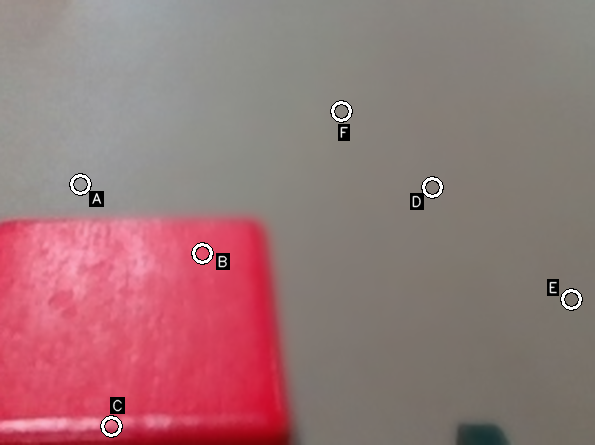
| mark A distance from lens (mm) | 243 |
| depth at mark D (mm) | 258 |
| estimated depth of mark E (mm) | 221 |
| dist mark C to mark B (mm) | 38 |
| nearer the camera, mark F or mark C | mark C |
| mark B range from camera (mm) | 149 |
